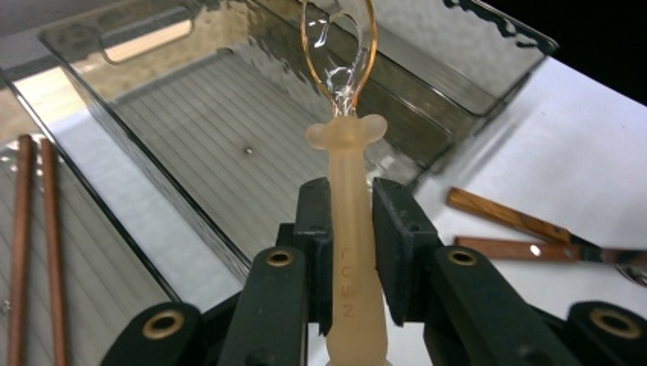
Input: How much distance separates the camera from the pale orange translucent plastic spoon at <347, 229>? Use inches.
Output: 3
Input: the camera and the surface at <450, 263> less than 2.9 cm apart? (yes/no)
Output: No
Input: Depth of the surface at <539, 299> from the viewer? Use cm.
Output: 24
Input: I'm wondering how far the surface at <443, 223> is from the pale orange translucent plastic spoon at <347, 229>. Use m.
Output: 0.21
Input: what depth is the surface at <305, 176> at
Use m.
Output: 0.28
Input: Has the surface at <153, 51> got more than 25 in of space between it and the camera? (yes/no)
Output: No
